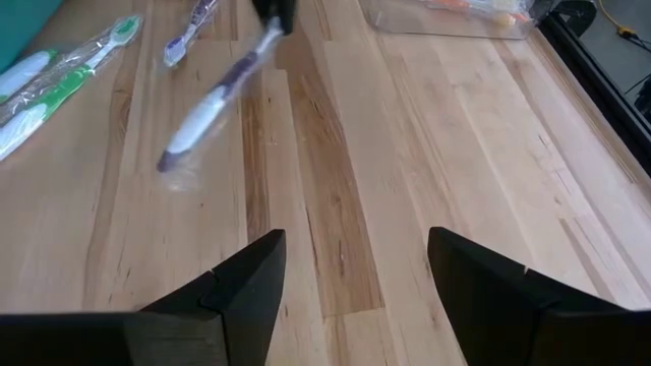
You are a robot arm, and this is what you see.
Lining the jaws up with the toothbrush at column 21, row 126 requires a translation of 23.5cm left and 1.1cm up.
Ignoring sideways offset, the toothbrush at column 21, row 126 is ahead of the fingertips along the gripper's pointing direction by 13.8cm.
